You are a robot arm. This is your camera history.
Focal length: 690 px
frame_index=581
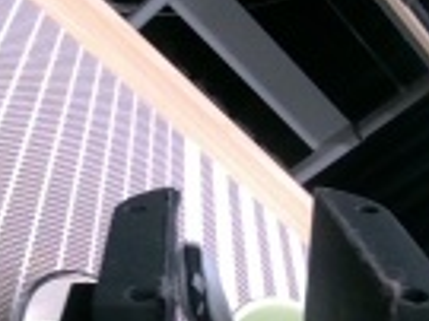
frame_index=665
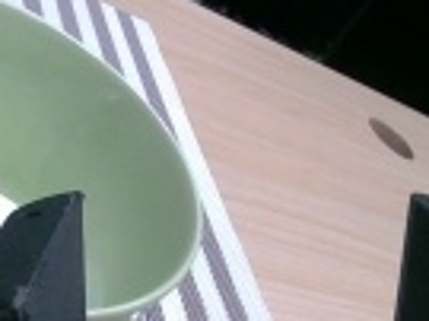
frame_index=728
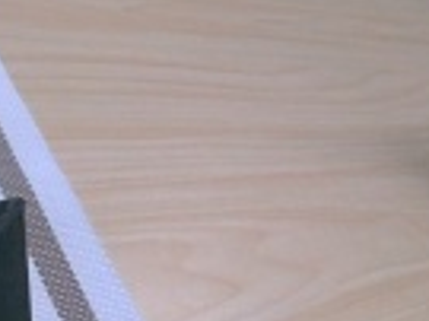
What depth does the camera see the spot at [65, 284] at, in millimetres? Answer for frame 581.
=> roughly 200mm
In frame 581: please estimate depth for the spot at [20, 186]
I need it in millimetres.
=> roughly 246mm
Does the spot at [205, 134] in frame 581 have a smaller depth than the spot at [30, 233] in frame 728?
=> no
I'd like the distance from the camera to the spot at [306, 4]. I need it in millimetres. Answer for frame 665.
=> roughly 2733mm
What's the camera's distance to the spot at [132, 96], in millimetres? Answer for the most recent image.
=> roughly 312mm
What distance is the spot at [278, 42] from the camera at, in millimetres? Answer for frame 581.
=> roughly 2179mm
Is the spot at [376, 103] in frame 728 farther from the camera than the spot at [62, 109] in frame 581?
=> yes
